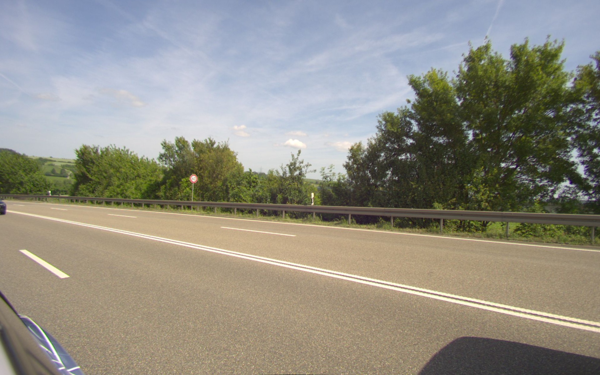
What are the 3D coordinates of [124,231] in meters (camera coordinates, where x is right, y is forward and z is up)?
(-6.63, 12.11, -1.70)

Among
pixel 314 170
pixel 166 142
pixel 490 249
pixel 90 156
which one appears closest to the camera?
pixel 490 249

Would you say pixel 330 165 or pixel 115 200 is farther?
pixel 115 200

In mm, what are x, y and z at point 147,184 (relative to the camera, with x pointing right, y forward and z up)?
(-14319, 30240, 161)

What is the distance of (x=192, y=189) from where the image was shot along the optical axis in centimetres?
2652

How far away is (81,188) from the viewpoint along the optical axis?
1551 inches

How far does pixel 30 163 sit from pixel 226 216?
59730mm

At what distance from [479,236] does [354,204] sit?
6575mm

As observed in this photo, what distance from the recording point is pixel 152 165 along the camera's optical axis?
118 ft

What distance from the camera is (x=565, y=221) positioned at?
157cm

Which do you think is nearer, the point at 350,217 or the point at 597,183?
the point at 597,183

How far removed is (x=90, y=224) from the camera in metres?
14.7

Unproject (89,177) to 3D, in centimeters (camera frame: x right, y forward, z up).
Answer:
(-2608, 3958, 118)

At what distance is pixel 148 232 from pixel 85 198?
27.5 metres

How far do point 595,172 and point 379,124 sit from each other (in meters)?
13.7

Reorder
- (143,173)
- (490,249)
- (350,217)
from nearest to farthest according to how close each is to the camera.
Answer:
1. (490,249)
2. (350,217)
3. (143,173)

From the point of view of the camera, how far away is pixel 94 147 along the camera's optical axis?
4196cm

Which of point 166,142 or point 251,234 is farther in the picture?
point 166,142

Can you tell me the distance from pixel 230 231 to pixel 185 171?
1841cm

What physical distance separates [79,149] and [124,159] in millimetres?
8685

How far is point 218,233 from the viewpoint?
11409 millimetres

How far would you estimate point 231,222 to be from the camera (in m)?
16.1

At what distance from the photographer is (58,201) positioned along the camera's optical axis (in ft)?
130
